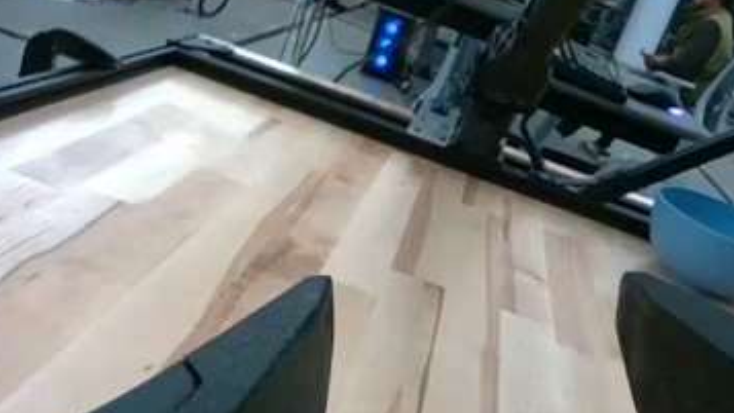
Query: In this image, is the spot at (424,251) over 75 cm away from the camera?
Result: no
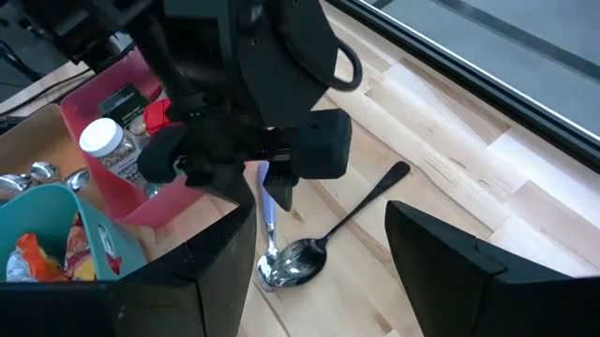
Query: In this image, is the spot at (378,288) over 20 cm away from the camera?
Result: yes
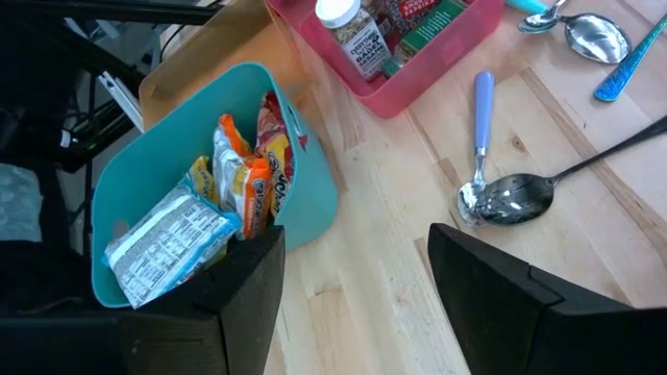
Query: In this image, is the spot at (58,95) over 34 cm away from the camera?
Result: yes
